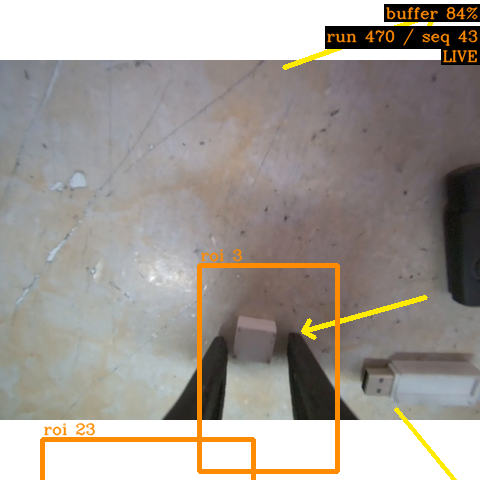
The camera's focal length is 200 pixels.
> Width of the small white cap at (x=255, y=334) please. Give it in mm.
About 18 mm.
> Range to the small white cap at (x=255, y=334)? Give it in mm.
Roughly 90 mm.
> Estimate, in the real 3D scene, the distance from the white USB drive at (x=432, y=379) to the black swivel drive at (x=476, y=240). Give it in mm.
roughly 64 mm
